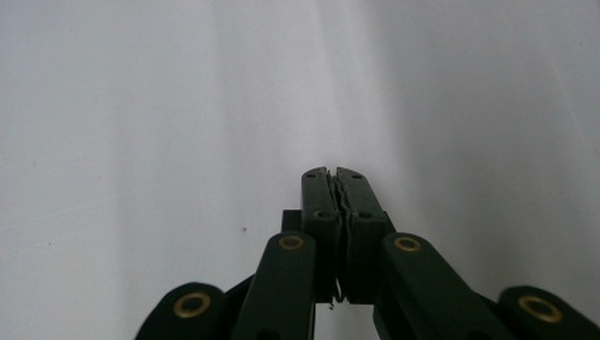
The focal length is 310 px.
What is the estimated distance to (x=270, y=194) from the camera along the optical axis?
0.119m

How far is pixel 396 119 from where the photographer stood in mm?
118

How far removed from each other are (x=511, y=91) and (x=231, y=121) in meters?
0.109

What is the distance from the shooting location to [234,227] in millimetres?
118

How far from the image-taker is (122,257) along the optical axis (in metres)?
0.122

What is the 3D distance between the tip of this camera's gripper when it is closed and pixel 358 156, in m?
0.019

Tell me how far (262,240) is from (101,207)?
0.231 ft

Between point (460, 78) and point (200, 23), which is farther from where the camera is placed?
point (200, 23)

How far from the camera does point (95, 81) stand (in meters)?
0.140

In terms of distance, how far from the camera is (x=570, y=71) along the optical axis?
0.113 metres

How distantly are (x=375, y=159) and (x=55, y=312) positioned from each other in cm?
13.9

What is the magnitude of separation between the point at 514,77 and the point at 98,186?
17.2 centimetres

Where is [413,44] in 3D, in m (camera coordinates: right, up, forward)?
(0.046, 0.050, 0.123)

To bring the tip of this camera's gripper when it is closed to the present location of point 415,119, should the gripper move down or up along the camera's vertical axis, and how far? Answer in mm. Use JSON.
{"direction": "up", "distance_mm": 26}

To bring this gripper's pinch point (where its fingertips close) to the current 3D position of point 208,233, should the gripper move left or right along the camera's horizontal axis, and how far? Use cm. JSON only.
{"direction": "left", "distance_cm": 4.4}

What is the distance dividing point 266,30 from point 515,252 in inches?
5.05

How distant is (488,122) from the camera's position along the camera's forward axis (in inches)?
4.46

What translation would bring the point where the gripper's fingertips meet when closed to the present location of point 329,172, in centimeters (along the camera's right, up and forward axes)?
(0.2, 0.6, 0.3)

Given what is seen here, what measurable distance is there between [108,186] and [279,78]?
0.085m

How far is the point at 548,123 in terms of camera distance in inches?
4.34

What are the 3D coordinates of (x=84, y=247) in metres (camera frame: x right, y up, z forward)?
(-0.088, -0.032, 0.125)

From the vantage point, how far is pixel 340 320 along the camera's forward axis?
10.0 centimetres

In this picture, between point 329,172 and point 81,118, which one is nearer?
point 329,172

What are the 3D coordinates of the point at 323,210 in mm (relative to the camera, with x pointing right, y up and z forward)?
(6, -10, 79)
